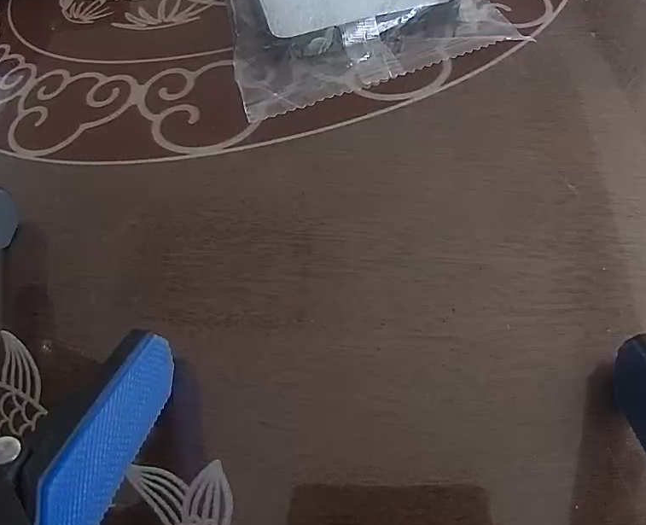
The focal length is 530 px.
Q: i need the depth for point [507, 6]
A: The camera is 17.8 cm from point [507, 6].
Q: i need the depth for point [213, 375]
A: The camera is 12.1 cm from point [213, 375].
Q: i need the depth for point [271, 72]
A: The camera is 16.9 cm from point [271, 72].
